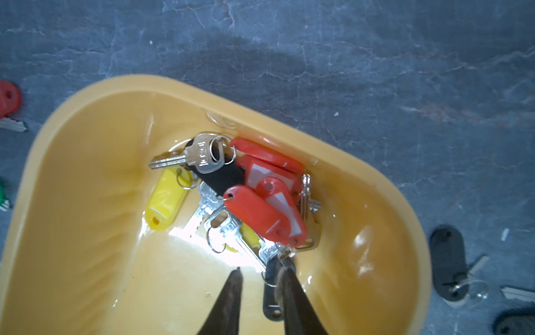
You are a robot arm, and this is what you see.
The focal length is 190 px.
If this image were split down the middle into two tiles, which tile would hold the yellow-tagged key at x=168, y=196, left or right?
left

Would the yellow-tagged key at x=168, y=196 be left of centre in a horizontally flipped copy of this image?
no

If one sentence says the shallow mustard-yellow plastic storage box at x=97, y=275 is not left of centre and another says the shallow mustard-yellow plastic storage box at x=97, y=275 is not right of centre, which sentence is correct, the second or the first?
the second

